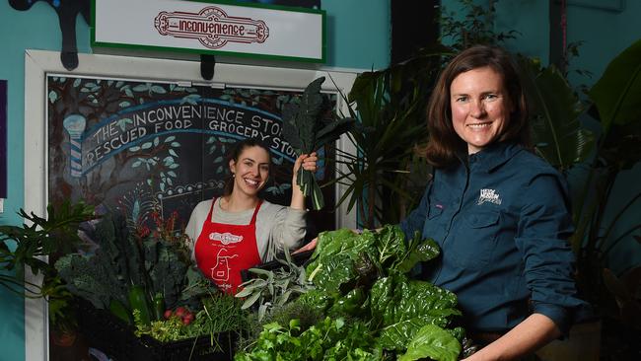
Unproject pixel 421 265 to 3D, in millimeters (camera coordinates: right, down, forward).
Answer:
(297, 250, 1781)

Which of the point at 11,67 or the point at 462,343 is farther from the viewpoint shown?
the point at 11,67

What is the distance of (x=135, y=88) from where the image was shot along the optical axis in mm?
3344

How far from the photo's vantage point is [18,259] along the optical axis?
2.73 m

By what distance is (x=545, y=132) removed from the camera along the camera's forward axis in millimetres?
3498

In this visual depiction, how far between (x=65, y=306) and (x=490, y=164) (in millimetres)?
2164

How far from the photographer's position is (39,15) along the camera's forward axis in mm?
3137

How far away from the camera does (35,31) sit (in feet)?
10.3

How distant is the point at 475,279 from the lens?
1626 millimetres

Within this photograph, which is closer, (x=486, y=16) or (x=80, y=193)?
(x=80, y=193)

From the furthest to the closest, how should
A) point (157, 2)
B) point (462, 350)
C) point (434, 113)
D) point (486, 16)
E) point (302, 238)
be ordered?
point (486, 16)
point (157, 2)
point (302, 238)
point (434, 113)
point (462, 350)

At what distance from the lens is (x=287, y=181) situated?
3605mm

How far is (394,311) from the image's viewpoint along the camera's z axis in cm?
155

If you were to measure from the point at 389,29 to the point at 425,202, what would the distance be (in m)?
2.14

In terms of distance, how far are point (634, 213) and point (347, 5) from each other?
8.71ft

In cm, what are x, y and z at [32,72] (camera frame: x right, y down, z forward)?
(-148, -55, 311)

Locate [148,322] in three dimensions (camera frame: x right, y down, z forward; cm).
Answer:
(-57, 47, 200)

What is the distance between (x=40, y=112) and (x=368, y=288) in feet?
7.41

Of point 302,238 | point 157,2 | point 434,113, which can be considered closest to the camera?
point 434,113

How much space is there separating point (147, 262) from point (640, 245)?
3.76m

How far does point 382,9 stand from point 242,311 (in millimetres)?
2559

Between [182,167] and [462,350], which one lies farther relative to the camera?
[182,167]

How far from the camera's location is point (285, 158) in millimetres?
3621
